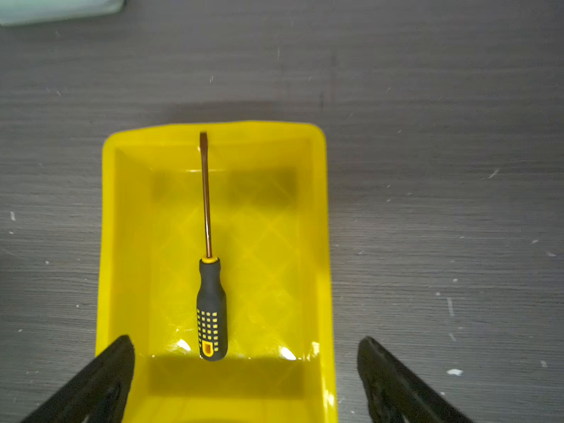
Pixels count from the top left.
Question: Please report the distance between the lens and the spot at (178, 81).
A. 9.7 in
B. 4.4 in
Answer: A.

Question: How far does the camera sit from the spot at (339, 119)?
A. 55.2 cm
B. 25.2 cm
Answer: B.

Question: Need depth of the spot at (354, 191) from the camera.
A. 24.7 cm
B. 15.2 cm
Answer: A.

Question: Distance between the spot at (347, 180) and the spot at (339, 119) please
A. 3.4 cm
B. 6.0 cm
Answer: B.

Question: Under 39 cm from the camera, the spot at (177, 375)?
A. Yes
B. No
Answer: A.

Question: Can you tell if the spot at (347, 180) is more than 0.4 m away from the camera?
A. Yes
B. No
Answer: B.

